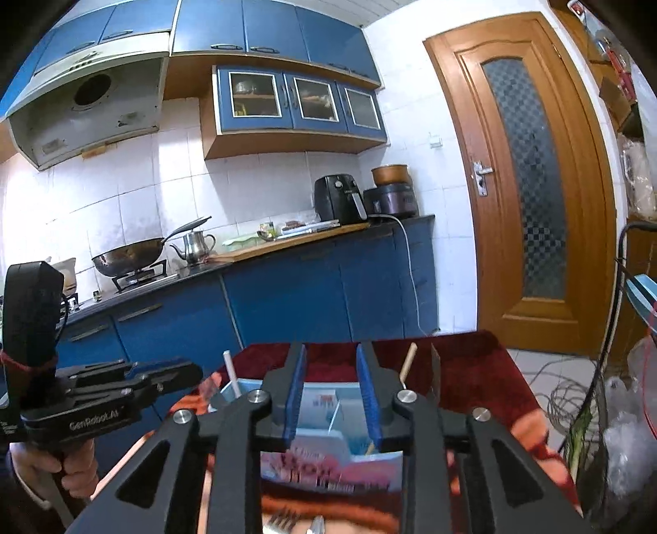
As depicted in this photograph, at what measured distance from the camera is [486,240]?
1.12 m

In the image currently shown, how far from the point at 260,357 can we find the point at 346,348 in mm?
189

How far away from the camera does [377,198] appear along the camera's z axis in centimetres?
139.0

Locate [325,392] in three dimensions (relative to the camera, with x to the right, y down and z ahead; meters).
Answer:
(-0.004, 0.107, 0.234)

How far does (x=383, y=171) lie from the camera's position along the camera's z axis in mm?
1337

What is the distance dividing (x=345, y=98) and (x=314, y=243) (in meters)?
1.00

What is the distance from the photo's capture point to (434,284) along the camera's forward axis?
1520 millimetres

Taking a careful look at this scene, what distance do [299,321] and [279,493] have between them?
73.2cm

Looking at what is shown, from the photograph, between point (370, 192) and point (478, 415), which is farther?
point (370, 192)

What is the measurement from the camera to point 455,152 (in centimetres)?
114.9

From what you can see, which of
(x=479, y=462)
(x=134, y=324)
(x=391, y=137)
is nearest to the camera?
(x=479, y=462)

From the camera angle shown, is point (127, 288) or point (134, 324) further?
point (127, 288)

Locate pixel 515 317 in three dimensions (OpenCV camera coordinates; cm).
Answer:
(101.4, 17.8, 109.5)

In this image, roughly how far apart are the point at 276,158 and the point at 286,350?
120.3 cm

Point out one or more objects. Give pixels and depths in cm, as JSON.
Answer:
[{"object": "black air fryer", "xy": [338, 198], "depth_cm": 122.2}, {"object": "kitchen counter", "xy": [288, 242], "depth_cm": 82.1}, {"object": "wok", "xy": [126, 257], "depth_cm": 64.0}, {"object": "steel teapot", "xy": [195, 244], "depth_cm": 103.0}]

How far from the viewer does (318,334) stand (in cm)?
98.8

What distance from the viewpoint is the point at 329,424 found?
0.24 meters

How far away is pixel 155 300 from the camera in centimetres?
60.7
